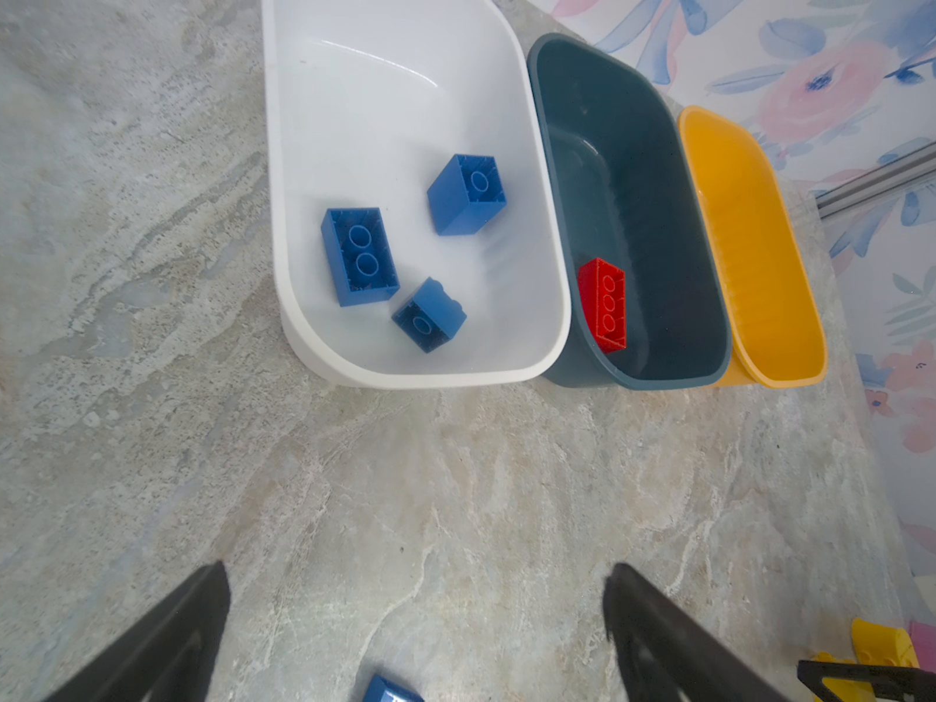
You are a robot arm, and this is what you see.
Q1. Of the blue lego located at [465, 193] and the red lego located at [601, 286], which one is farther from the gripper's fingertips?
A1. The red lego.

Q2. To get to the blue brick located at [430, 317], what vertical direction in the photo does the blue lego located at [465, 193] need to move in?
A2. Down.

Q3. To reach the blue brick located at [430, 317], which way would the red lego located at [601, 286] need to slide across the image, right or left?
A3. Left.

